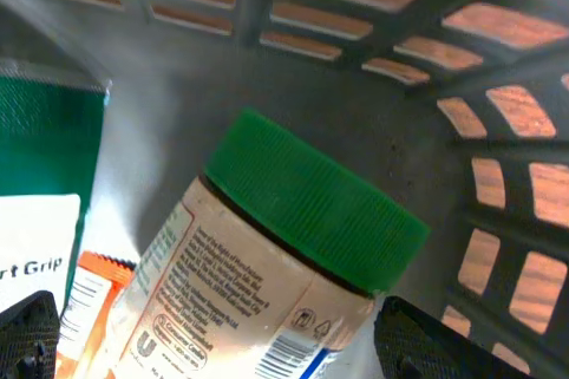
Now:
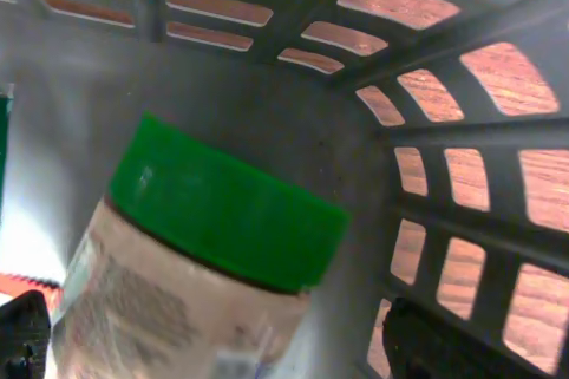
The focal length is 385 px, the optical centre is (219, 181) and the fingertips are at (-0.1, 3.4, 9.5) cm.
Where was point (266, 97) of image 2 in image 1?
[344, 102]
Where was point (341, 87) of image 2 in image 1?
[422, 97]
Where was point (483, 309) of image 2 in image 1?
[562, 329]
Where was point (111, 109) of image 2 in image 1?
[199, 106]
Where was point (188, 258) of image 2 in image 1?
[270, 240]
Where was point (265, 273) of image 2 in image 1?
[339, 267]
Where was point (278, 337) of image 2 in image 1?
[341, 331]
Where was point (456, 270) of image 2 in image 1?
[533, 287]
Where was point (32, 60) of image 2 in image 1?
[130, 60]
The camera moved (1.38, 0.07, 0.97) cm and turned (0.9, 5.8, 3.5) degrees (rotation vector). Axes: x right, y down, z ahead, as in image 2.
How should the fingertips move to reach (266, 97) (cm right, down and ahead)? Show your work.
In image 1: (344, 102)
Lens distortion: small
With the camera's turn undone = (344, 102) rotated by (-0.9, -5.8, -3.5) degrees = (297, 104)
Parallax in x = 297 - 266 = 31 px
Pixels from centre = 297 - 219 = 78 px
Depth = (focal length · move right - pixels from centre · move ahead) / parallax = (385 · 1.38 - 78 · 0.97) / 31 = (531.3 - 75.66) / 31 = 455.64 / 31 = 14.7 cm
Right of the camera = (x - centre x) · depth / focal length = (266 - 219) · 14.7 / 385 = 1.8 cm
Down from the camera = (y - centre y) · depth / focal length = (97 - 181) · 14.7 / 385 = -3.2 cm
From the fingertips = (right, down, depth) - fingertips = (1.8, -3.2, 14.7) - (-0.1, 3.4, 9.5) = (1.9, -6.6, 5.2) cm
Between the fingers? no
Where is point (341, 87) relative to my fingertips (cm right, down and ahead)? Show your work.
In image 1: (422, 97)
Lens distortion: small
With the camera's turn undone = (422, 97) rotated by (-0.9, -5.8, -3.5) degrees = (369, 96)
Parallax in x = 369 - 341 = 28 px
Pixels from centre = 369 - 219 = 150 px
Depth = (focal length · move right - pixels from centre · move ahead) / parallax = (385 · 1.38 - 150 · 0.97) / 28 = (531.3 - 145.5) / 28 = 385.8 / 28 = 13.8 cm
Right of the camera = (x - centre x) · depth / focal length = (341 - 219) · 13.8 / 385 = 4.4 cm
Down from the camera = (y - centre y) · depth / focal length = (87 - 181) · 13.8 / 385 = -3.4 cm
From the fingertips = (right, down, depth) - fingertips = (4.4, -3.4, 13.8) - (-0.1, 3.4, 9.5) = (4.5, -6.8, 4.3) cm
Between the fingers? no
